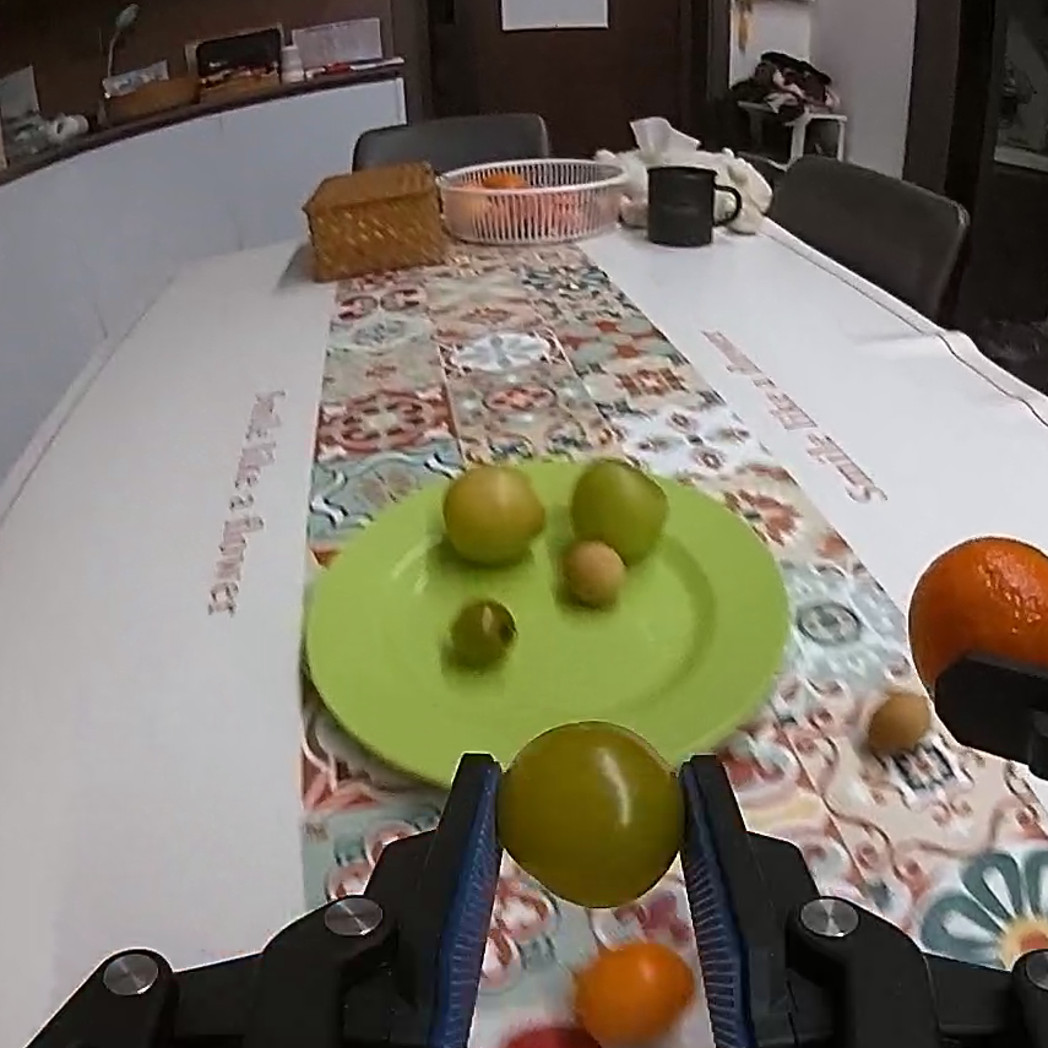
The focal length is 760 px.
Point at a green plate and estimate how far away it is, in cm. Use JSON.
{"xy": [698, 636], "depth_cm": 33.6}
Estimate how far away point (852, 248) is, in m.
0.828
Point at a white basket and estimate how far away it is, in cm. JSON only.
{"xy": [532, 197], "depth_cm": 82.3}
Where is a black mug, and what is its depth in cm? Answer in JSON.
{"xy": [682, 204], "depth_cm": 82.5}
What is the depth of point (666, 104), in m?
2.095
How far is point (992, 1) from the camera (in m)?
1.259
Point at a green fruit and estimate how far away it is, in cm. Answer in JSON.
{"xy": [593, 814], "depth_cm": 10.5}
